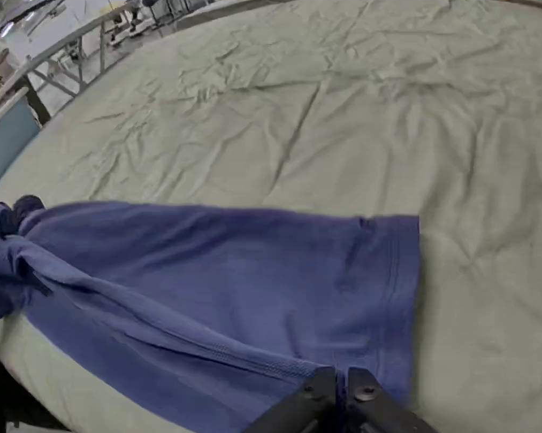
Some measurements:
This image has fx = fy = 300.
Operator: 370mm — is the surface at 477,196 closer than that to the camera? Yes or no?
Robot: Yes
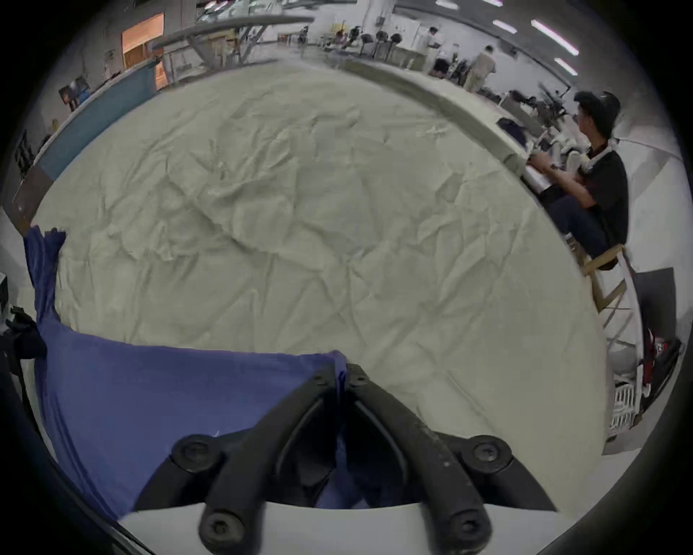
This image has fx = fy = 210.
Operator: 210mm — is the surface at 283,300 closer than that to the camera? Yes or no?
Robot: Yes
